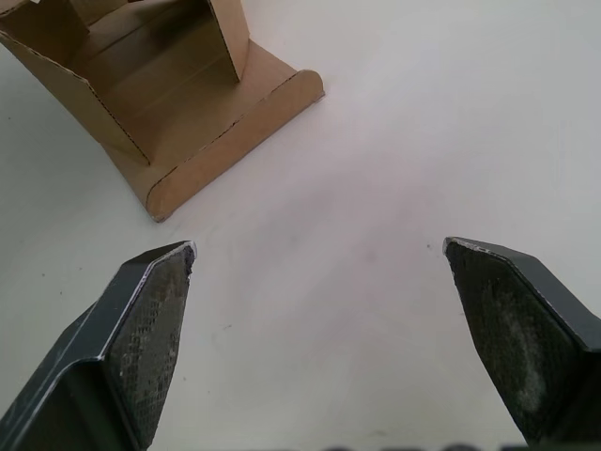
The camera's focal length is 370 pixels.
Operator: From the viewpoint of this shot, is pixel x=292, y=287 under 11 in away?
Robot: yes
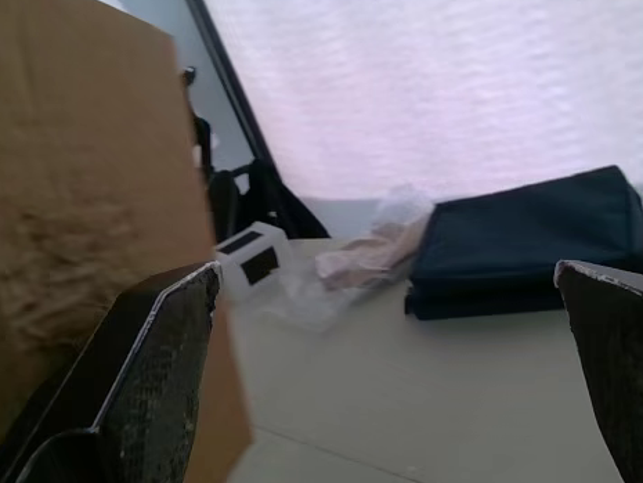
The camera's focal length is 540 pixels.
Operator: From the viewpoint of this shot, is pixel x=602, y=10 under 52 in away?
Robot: yes
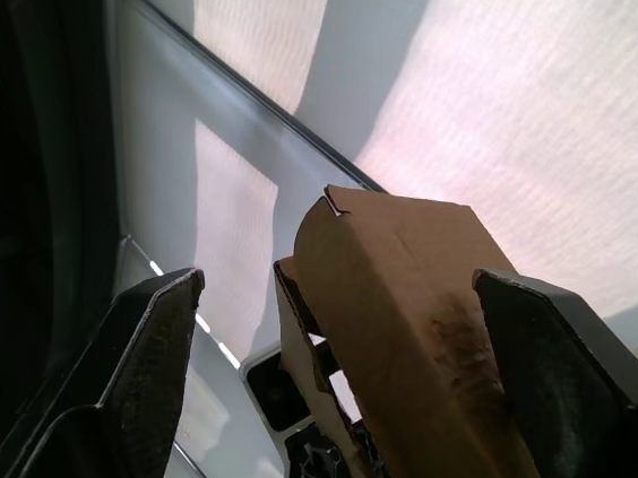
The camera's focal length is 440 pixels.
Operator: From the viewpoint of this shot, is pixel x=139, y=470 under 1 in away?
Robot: no
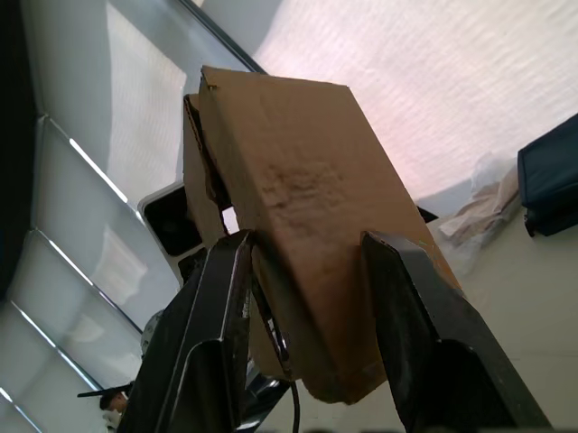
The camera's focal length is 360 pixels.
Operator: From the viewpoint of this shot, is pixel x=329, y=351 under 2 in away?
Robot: no
